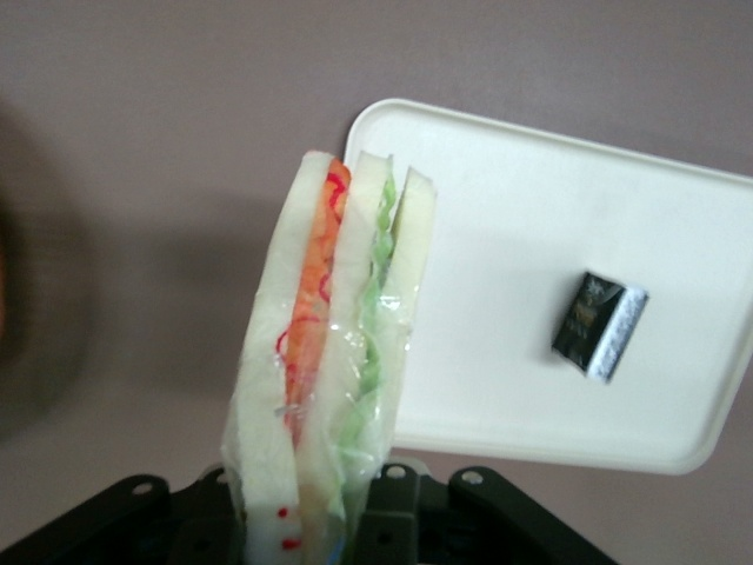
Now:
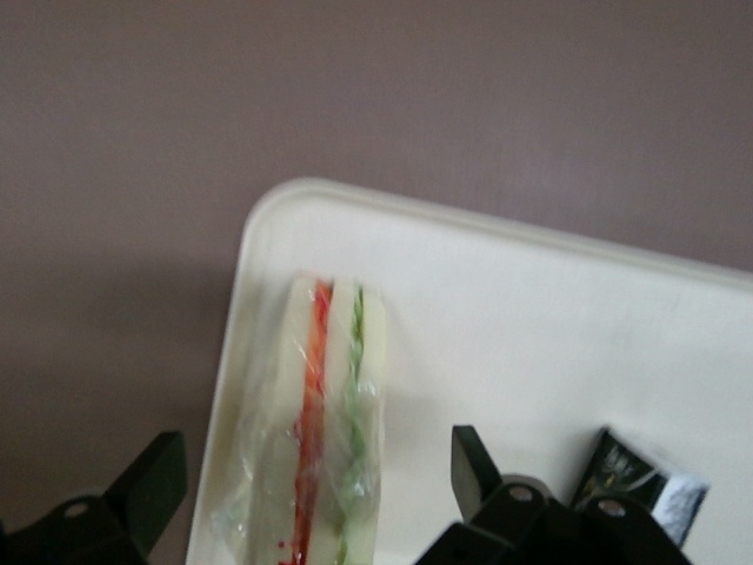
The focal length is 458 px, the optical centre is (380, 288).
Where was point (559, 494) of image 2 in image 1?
[554, 321]
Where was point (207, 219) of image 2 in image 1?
[313, 127]
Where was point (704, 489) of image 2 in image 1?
[647, 295]
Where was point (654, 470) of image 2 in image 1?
[620, 286]
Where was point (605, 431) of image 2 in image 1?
[587, 273]
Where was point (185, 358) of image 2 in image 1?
hidden
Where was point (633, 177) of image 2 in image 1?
[614, 93]
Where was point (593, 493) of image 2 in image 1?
[579, 312]
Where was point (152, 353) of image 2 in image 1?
hidden
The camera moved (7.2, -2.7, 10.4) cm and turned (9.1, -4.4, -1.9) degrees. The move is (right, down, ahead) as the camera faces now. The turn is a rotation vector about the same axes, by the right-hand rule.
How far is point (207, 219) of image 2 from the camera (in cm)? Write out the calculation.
In image 1: (313, 127)
Lens distortion: small
Corrected for the turn = (313, 127) rotated by (-9.1, 4.4, 1.9) degrees = (355, 205)
Disparity in x = 355 - 207 = 148 px
Pixels from centre = 355 - 380 = -25 px
Depth = (focal length × move right - pixels from centre × move ahead) / disparity = (458 × 7.2 - (-25) × 10.4) / 148 = (3297.6 - (-260)) / 148 = 3557.6 / 148 = 24.0 cm
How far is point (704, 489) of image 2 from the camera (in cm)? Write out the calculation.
In image 1: (647, 295)
Lens distortion: small
Corrected for the turn = (647, 295) rotated by (-9.1, 4.4, 1.9) degrees = (700, 381)
Disparity in y = 381 - 489 = -108 px
Pixels from centre = 381 - 288 = 93 px
Depth = (focal length × move down - pixels from centre × move ahead) / disparity = (458 × (-2.7) - 93 × 10.4) / (-108) = (-1236.6 - 967.2) / (-108) = -2203.8 / (-108) = 20.4 cm
